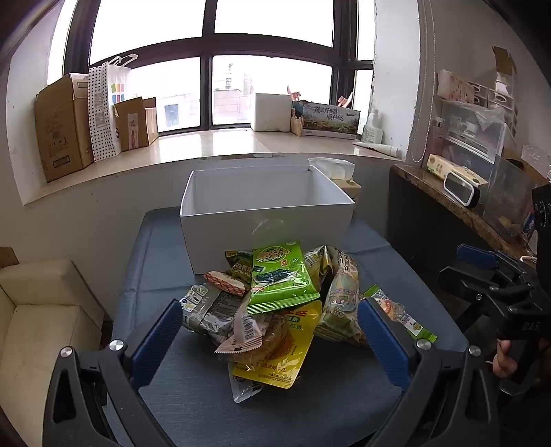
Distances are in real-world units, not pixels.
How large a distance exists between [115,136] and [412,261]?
1721mm

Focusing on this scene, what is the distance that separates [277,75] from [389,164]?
73.3 centimetres

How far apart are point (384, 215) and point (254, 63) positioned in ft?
3.199

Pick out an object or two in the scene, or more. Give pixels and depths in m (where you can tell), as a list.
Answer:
- empty white box (265,220): 0.319 m
- big window (207,62)
- blue table (193,395): 0.190 m
- green seaweed pack (281,279): 0.252 m
- sill (214,144): 0.619 m

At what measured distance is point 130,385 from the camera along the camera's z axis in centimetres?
4.5

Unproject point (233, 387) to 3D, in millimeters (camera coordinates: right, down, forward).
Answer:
(-46, 181, 207)

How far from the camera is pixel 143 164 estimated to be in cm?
47.2

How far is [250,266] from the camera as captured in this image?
1.088ft

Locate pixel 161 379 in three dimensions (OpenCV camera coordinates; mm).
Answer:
(-142, 181, 199)

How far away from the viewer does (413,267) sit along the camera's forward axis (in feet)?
3.747

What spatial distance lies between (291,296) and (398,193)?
0.790 meters

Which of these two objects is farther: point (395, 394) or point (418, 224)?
point (418, 224)

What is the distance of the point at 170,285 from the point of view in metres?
0.327

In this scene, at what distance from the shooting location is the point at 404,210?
840 mm

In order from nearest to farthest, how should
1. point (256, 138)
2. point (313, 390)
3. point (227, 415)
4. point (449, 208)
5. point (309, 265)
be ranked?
point (227, 415) < point (313, 390) < point (309, 265) < point (449, 208) < point (256, 138)

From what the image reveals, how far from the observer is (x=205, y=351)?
243mm

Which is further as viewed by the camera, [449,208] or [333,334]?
[449,208]

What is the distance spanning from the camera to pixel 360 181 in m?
0.681
